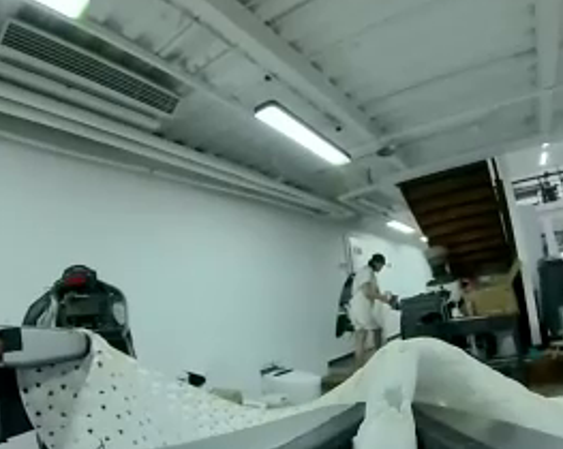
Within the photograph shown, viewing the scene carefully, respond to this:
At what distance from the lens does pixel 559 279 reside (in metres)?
2.448

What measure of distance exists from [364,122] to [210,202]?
1728mm

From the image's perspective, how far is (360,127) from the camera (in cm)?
272.3

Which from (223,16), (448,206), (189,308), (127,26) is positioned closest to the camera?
(223,16)

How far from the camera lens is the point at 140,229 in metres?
2.839

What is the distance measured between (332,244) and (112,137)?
3.296 m

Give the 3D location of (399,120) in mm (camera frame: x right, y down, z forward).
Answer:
(1106, -1046, 2962)

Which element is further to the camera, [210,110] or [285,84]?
[210,110]

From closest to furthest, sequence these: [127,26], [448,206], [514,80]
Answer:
[127,26] → [514,80] → [448,206]

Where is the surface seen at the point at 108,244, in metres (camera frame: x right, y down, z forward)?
(-1.384, 0.147, 2.610)

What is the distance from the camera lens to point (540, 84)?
2.035 m

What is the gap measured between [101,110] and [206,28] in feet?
3.011

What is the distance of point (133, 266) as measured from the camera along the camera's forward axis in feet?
8.927

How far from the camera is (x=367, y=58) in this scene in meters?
2.169

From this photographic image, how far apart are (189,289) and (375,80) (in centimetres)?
242.0

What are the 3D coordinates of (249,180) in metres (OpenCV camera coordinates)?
(-0.322, -0.430, 3.302)

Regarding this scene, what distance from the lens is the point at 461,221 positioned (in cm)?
412.8

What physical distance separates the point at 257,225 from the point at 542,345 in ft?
11.275

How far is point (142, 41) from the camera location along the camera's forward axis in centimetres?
198.1

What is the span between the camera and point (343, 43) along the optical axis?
80.34 inches

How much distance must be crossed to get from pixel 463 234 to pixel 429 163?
59.43 inches

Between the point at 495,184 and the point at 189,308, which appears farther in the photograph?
the point at 495,184

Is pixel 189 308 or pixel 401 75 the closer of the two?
pixel 401 75
